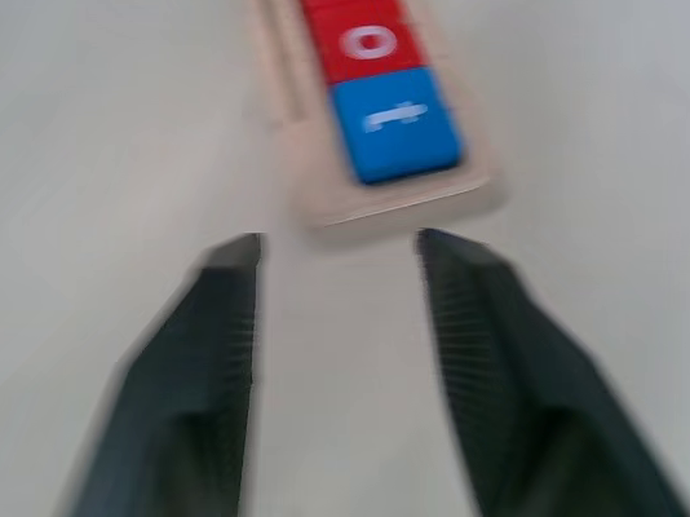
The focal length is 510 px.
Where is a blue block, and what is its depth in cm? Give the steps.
Location: (397, 126)
Edge pixels: (343, 136), (447, 113)
Span in the image = sqrt((447 - 343)**2 + (136 - 113)**2) = 107 px
Real span ~ 2.9 cm
Distance = focal length * real span / span in the image = 510 * 2.9 / 107 = 13.8 cm
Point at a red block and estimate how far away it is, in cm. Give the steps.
Location: (363, 38)
Edge pixels: (317, 48), (409, 29)
Span in the image = sqrt((409 - 317)**2 + (48 - 29)**2) = 94 px
Real span ~ 2.8 cm
Distance = focal length * real span / span in the image = 510 * 2.8 / 94 = 15.2 cm
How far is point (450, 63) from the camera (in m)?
0.162
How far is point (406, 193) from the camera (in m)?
0.136
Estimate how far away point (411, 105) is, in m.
0.137
